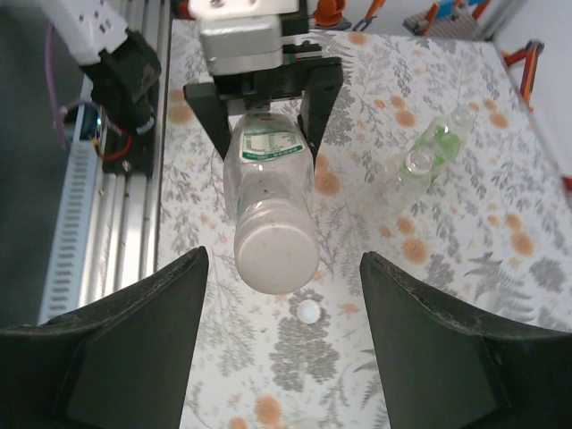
If the white bottle cap at column 308, row 310 stays put and the green bottle at column 445, row 134 is nudged so they touch, which way is the green bottle at column 445, row 134 nudged, right or left, as the camera sees it?
Answer: left
Imagine looking back at the camera from the far side of the scene. Would the white bottle cap at column 308, row 310 be on your left or right compared to the green bottle at column 445, row 134?
Answer: right
If the robot collected items in top-down order as shown in the photo, which of the green bottle at column 445, row 134 or the white bottle cap at column 308, row 310 would be collected later?
Answer: the white bottle cap
Scanning this photo from top to bottom, which of the green bottle at column 445, row 134 or the white bottle cap at column 308, row 310 do you reach last?
Answer: the white bottle cap
